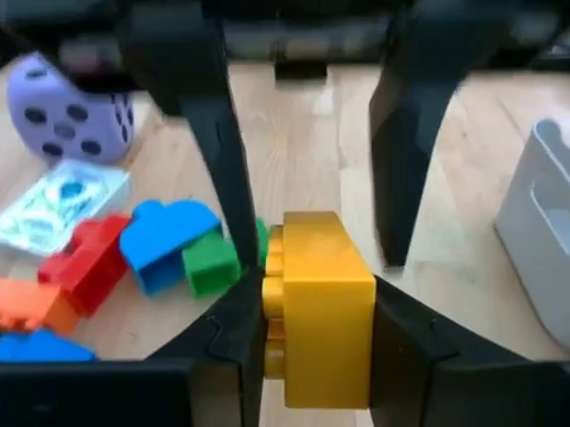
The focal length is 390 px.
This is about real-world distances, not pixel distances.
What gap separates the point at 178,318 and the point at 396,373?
195 mm

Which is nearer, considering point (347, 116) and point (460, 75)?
point (460, 75)

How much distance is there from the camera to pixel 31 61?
314 millimetres

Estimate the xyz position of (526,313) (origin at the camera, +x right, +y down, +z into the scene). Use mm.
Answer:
(154, 64, 251)

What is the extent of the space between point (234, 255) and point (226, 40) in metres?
0.140

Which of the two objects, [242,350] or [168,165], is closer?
[242,350]

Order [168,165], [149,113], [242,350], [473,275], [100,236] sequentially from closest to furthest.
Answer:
[242,350], [100,236], [473,275], [168,165], [149,113]

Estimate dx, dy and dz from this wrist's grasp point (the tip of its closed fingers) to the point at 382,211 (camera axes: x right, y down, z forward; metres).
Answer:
(0.026, -0.019, 0.015)

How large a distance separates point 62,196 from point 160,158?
0.314 feet

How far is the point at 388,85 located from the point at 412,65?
1.3cm

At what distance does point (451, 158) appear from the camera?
36.3 centimetres

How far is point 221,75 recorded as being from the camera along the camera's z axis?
0.112 meters

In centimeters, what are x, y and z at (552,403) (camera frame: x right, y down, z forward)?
(2.5, 1.8, 3.7)

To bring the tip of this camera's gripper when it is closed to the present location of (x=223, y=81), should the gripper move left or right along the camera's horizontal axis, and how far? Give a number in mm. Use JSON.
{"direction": "left", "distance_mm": 24}

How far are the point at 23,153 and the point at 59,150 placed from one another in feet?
0.218

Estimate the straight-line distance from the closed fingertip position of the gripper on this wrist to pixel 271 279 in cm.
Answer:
1.9

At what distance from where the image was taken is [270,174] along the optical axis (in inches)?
13.45

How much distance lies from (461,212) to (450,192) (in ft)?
0.078

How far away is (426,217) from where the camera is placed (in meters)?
0.309

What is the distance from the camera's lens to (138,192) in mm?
322

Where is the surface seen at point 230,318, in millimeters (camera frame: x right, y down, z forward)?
(-10, 20, 72)

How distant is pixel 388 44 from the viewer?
0.128 meters

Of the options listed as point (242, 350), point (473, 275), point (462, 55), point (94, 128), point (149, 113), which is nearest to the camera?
point (242, 350)

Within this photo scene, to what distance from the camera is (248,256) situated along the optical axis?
0.122m

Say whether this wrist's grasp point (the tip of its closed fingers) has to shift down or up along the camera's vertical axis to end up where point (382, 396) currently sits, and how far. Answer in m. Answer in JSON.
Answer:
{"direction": "down", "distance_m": 0.018}

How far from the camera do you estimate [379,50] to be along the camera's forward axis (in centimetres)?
13.4

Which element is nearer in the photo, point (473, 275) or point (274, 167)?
point (473, 275)
